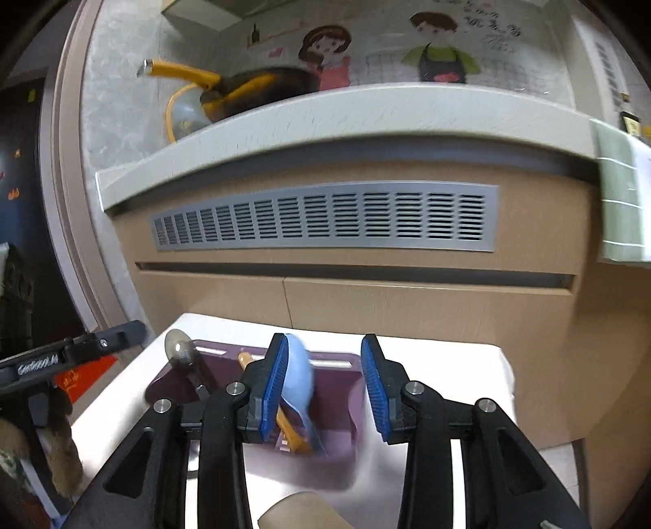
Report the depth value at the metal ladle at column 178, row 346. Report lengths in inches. 8.0in
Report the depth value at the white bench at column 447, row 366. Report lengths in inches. 11.2in
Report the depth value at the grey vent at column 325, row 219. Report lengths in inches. 12.0in
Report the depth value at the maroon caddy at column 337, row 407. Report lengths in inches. 7.7in
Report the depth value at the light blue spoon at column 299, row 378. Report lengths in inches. 7.3in
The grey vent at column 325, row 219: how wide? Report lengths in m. 0.080m
